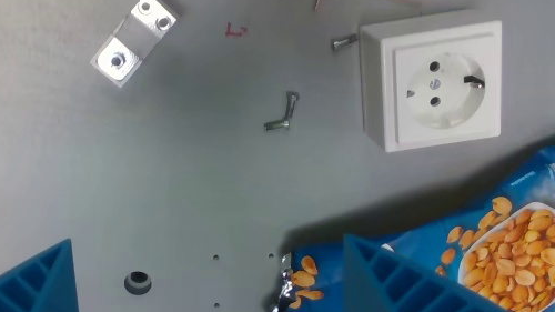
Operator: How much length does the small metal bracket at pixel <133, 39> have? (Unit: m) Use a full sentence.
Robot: Based on the photo, the length of the small metal bracket at pixel <133, 39> is estimated at 0.05 meters.
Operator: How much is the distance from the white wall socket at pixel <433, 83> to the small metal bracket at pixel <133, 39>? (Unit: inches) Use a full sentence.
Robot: The small metal bracket at pixel <133, 39> lies at a distance from the white wall socket at pixel <433, 83> of about 6 inches.
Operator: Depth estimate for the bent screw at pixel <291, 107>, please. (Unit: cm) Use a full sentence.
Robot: From where the picture was taken, the bent screw at pixel <291, 107> is about 39 centimeters away.
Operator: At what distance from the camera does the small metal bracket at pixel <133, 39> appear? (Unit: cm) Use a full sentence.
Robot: Along the camera's viewing axis, the small metal bracket at pixel <133, 39> is 36 centimeters out.
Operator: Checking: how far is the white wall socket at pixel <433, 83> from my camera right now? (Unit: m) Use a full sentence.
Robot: The camera is separated from the white wall socket at pixel <433, 83> by 0.36 meters.
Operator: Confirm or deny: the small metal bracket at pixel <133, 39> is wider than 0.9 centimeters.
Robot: Yes.
